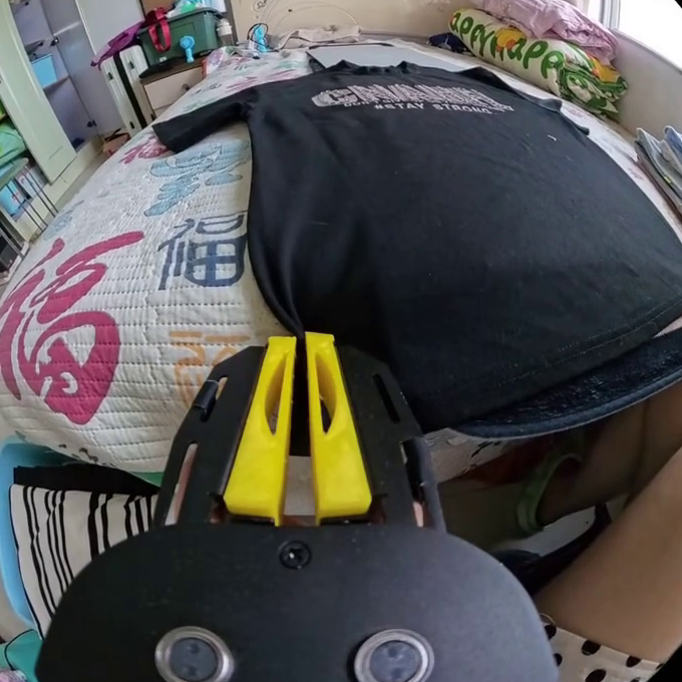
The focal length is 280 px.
[request] Camera distance of the spot at (434, 154) in centimeters?
[reply] The camera is 25.7 cm from the spot at (434, 154).
[request] Camera distance of the spot at (68, 401) in centimeters?
[reply] The camera is 15.5 cm from the spot at (68, 401).
[request] Camera distance of the spot at (451, 357) in centimeters?
[reply] The camera is 16.5 cm from the spot at (451, 357).
